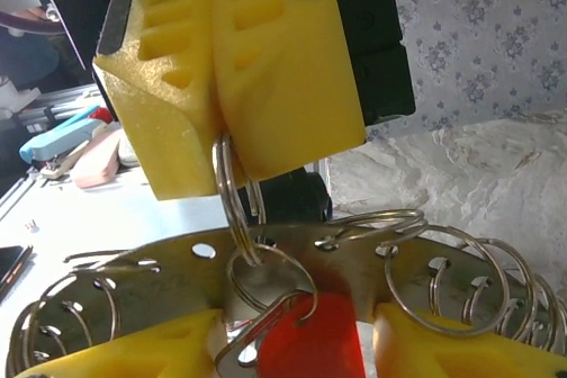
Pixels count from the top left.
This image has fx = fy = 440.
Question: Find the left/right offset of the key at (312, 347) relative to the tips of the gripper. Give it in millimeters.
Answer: Just about 2mm right.

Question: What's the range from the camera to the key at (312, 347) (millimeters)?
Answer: Around 88mm.

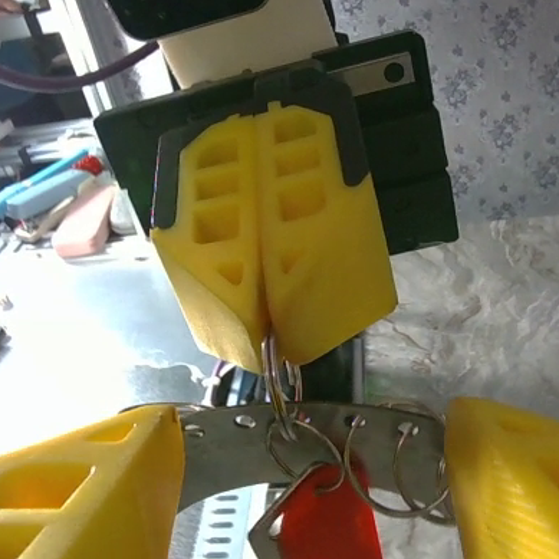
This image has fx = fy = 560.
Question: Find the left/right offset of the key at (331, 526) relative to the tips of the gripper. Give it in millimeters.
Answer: Just about 4mm right.

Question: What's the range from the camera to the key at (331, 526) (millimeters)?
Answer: Around 120mm.

